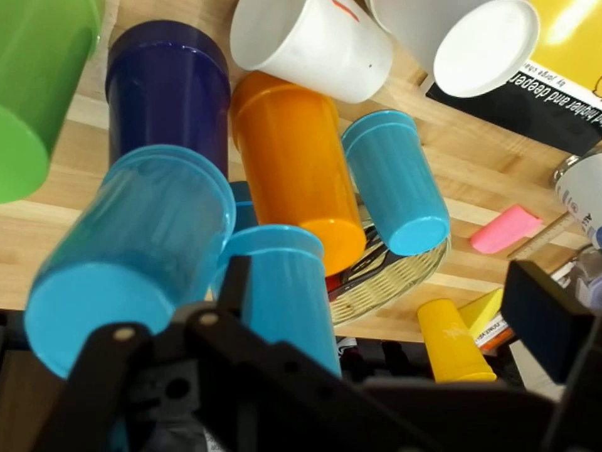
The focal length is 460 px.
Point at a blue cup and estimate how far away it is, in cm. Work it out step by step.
Location: (387, 162)
Opposite edges: (370, 113), (422, 252)
Apparent size = √((422 − 370)² + (252 − 113)²) = 148 px
True size ≈ 13.2 cm
Depth = focal length × true size ÷ apparent size = 460 × 13.2 ÷ 148 = 41.0 cm
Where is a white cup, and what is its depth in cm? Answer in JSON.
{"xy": [311, 41], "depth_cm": 27.3}
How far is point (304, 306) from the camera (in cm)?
24.7
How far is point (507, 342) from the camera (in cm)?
79.4
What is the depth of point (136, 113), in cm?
27.4
